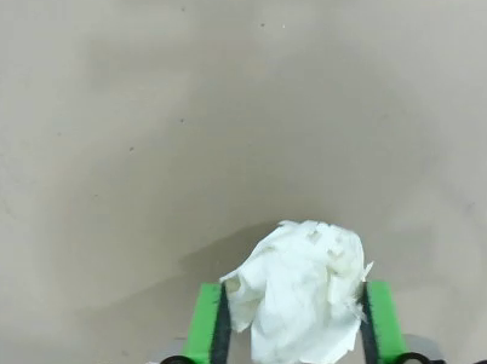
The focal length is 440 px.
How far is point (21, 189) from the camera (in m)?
0.137
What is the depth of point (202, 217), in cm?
15.2
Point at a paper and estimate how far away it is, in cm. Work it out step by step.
Location: (294, 290)
Opposite edges: (296, 223), (296, 363)
Apparent size = 363 - 223 = 140 px
True size ≈ 4.6 cm
Distance = focal length * true size / apparent size = 440 * 4.6 / 140 = 14.5 cm
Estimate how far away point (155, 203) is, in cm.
14.8
